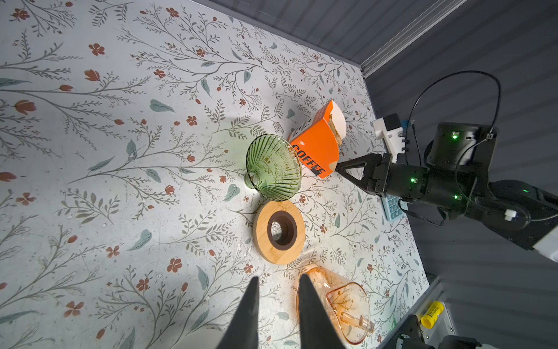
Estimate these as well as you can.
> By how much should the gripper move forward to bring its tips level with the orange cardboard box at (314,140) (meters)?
0.287 metres
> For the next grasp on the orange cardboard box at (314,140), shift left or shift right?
Right
